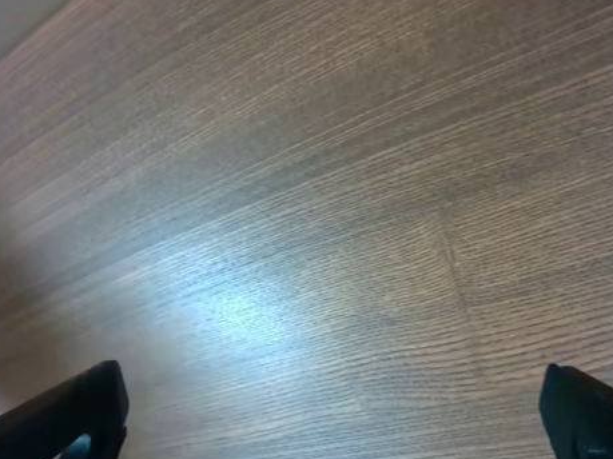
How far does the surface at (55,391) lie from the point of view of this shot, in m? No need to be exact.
0.08
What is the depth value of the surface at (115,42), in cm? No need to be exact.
36
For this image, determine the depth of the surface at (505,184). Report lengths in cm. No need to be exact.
22
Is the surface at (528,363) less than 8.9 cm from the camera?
no
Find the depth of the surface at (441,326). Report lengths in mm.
236
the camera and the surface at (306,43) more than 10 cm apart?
yes
